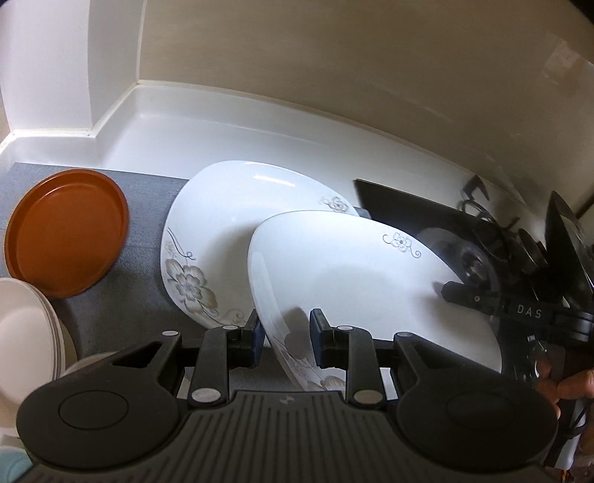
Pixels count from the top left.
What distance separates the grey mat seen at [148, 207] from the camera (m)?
0.250 m

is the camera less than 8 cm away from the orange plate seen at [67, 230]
No

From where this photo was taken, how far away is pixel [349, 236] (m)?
0.217 m

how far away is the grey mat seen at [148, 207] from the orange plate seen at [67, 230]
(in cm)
9.0 cm

